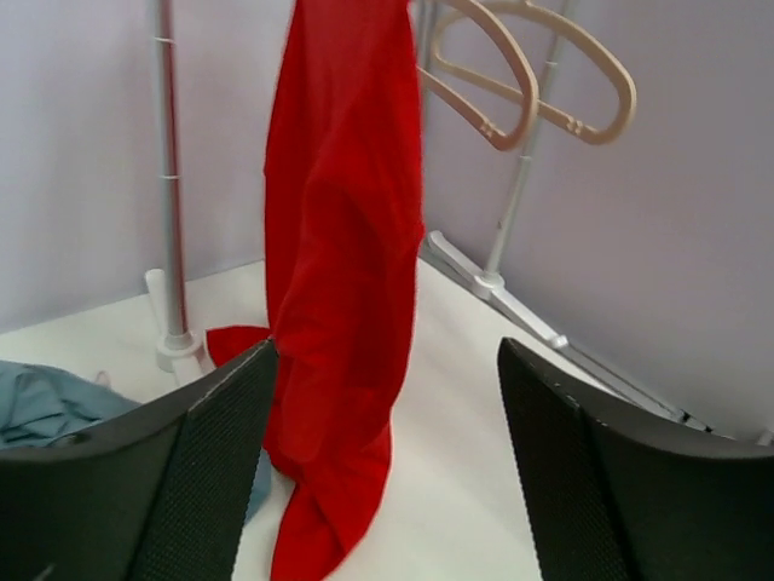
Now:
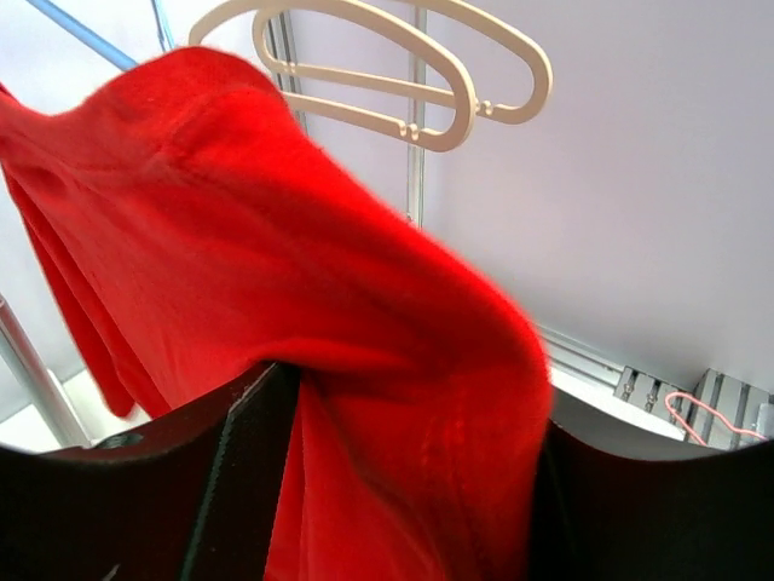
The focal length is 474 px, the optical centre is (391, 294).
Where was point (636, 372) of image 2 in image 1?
[688, 415]
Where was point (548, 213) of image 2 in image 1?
[629, 244]
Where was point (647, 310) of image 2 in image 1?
[709, 355]
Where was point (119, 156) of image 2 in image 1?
out of view
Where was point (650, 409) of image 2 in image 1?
hidden
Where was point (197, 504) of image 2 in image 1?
on the gripper
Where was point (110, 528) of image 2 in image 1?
on the gripper
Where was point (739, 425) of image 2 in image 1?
out of view
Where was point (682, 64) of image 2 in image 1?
out of view
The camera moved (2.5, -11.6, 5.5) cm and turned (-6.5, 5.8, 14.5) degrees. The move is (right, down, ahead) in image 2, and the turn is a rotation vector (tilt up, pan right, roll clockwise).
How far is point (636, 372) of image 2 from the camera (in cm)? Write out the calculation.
Match in image 1: (688, 415)
Lens distortion: small
With the camera's turn undone = (688, 415) rotated by (6.5, -5.8, -14.5) degrees = (634, 288)
Shift in y = 288 - 372 = -84 px
Pixels from centre = 288 - 294 = -6 px
Depth = (focal length * move down - pixels from centre * move ahead) / shift = (474 * (-11.6) - (-6) * 5.5) / (-84) = (-5498.4 - (-33)) / (-84) = -5465.4 / (-84) = 65.1 cm
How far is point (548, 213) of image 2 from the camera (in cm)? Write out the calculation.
Match in image 1: (629, 244)
Lens distortion: small
With the camera's turn undone = (629, 244) rotated by (6.5, -5.8, -14.5) degrees = (551, 141)
Shift in y = 141 - 213 = -72 px
Pixels from centre = 141 - 294 = -153 px
Depth = (focal length * move down - pixels from centre * move ahead) / shift = (474 * (-11.6) - (-153) * 5.5) / (-72) = (-5498.4 - (-841.5)) / (-72) = -4656.9 / (-72) = 64.7 cm
